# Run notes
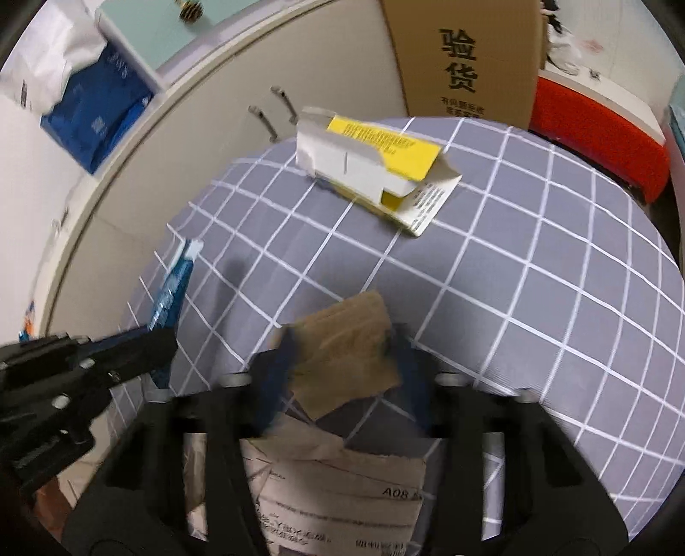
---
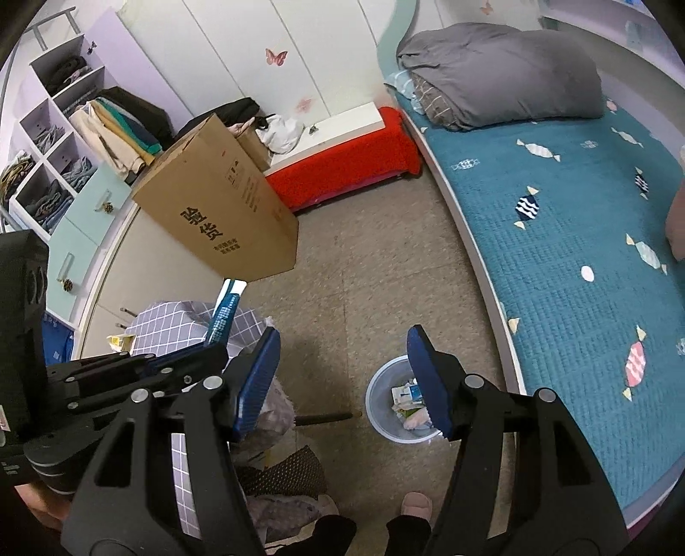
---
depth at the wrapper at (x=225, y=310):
0.16 metres
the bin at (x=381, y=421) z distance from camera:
0.64 metres
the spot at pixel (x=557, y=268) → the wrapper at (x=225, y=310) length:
0.64 metres
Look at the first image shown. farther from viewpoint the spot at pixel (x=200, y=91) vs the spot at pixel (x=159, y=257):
The spot at pixel (x=200, y=91)
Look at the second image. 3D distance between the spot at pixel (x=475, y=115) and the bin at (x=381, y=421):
1.03 metres
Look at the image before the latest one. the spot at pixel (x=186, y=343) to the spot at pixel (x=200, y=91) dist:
0.43 metres
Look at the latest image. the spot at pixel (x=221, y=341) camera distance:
0.16 metres
